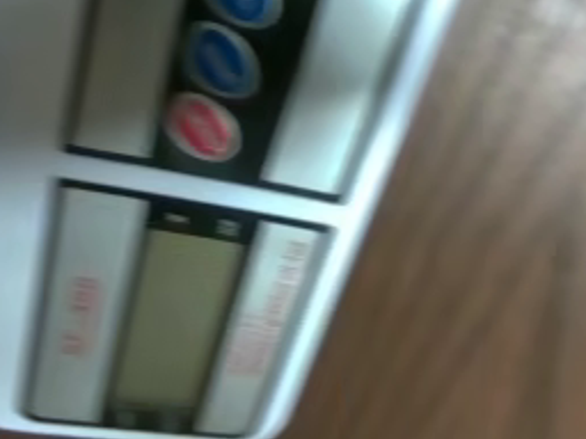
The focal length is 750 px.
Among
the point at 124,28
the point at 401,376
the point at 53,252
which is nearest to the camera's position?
the point at 124,28

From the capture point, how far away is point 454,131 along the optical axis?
15.8 centimetres

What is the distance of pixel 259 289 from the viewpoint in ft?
0.532

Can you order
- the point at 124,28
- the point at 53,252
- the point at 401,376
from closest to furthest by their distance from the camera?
1. the point at 124,28
2. the point at 53,252
3. the point at 401,376

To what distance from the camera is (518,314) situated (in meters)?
0.186

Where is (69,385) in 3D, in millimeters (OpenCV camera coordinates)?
(-49, 37, 172)

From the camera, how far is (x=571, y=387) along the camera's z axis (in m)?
0.200

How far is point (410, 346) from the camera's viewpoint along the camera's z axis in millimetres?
192

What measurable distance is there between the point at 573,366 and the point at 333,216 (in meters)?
0.088

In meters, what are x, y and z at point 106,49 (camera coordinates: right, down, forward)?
(-0.032, -0.029, 0.128)

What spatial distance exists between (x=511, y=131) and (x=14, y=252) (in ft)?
0.344

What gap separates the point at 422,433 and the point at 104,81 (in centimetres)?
13.4

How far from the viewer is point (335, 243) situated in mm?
157

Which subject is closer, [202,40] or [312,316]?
[202,40]

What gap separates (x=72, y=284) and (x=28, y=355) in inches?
0.87

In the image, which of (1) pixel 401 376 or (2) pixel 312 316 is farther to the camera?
(1) pixel 401 376

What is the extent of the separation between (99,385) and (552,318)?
0.110 m

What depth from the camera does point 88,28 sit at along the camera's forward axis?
126 millimetres

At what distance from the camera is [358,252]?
6.93 inches

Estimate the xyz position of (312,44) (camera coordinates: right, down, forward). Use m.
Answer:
(0.004, -0.031, 0.130)

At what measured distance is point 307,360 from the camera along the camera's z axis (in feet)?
0.640

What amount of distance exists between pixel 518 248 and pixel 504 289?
12mm

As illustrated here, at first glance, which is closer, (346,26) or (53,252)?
(346,26)
